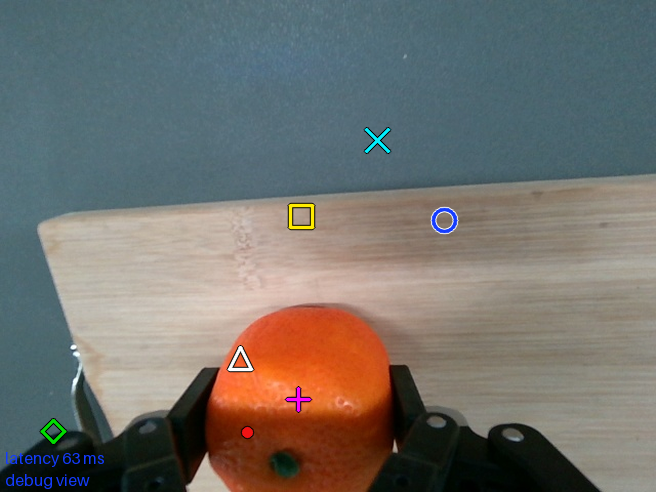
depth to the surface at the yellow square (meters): 0.155
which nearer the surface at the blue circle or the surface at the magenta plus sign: surface at the magenta plus sign
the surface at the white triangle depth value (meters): 0.134
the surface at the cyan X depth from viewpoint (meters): 0.155
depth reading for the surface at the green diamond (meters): 0.222
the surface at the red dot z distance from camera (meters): 0.120
